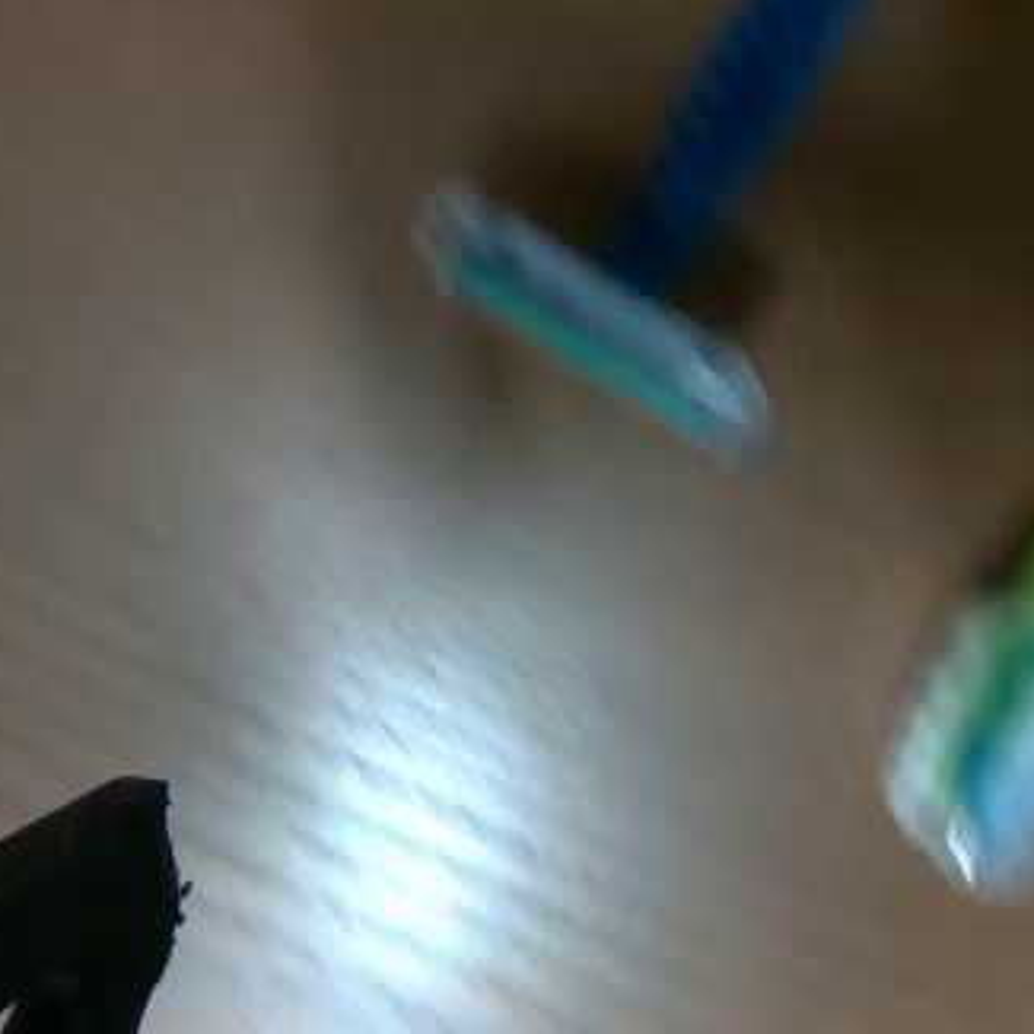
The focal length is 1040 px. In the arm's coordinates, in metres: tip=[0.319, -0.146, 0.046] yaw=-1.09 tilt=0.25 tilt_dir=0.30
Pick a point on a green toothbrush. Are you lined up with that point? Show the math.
Green toothbrush: pixel (1003, 742)
Where the gripper would land: (623, 610)
Error right in the picture ~ 0.051 m
Error up in the picture ~ -0.013 m
Picture right, in the arm's axes = (cos(yaw), sin(yaw)) = (cos(-1.09), sin(-1.09)) = (0.462, -0.887)
Picture up, in the arm's axes = (-sin(yaw), cos(yaw)) = (0.887, 0.462)
Move = error right * picture right + error up * picture up = 0.051 * (0.462, -0.887) + (-0.013) * (0.887, 0.462) = (0.012, -0.051) m
Target = tip + move = (0.319, -0.146) + (0.012, -0.051) = (0.331, -0.197) m
Length of the move = sqrt(0.012**2 + (-0.051)**2) = 0.052 m
Lined up (within 0.02 m)? 0.052 >= 0.02, so no
